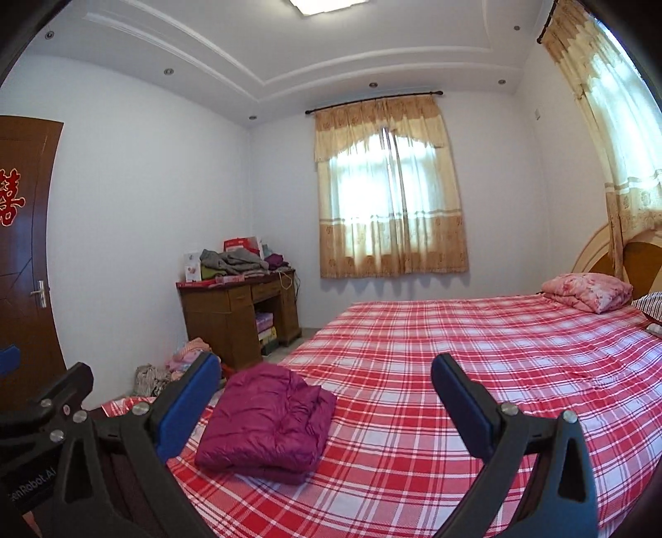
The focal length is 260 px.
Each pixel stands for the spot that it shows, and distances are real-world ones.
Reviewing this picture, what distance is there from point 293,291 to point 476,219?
202.9 centimetres

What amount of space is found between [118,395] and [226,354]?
3.234 feet

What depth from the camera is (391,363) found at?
754 millimetres

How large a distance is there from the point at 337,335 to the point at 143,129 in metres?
2.241

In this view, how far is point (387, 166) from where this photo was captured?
2.283 metres

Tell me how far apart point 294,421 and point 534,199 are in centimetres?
279.5

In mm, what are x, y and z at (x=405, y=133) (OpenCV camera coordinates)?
(840, -1513, 2172)

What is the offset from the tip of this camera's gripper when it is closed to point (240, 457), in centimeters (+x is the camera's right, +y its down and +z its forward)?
(-12.9, 23.6, 19.6)

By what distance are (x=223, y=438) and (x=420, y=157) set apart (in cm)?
260.4

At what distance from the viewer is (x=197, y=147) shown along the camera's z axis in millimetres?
2120

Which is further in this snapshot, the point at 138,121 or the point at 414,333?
the point at 138,121

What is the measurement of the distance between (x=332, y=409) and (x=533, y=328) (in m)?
0.905

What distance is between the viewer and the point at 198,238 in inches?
87.84

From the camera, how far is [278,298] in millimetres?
2513

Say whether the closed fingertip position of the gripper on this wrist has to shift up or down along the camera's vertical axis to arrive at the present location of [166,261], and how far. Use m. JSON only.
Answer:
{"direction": "up", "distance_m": 0.234}

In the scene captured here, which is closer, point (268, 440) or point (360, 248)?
point (268, 440)

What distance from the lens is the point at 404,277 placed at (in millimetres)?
2421

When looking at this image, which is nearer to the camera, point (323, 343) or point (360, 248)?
point (323, 343)

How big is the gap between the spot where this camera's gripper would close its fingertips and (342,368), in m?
0.672

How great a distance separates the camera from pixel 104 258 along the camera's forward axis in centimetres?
133.8

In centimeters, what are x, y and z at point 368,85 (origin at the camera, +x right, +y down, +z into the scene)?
(49.2, -209.3, 207.4)

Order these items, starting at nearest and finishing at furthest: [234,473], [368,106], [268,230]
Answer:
[234,473] < [368,106] < [268,230]

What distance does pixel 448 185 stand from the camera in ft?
6.938

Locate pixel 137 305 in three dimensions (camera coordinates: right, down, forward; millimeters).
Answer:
(-1420, 161, 1622)

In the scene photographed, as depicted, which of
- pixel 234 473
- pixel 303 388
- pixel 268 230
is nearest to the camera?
pixel 234 473

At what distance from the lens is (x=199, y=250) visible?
224.6 cm

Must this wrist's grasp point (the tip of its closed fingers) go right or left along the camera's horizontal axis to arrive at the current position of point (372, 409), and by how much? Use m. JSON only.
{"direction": "right", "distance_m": 0.114}
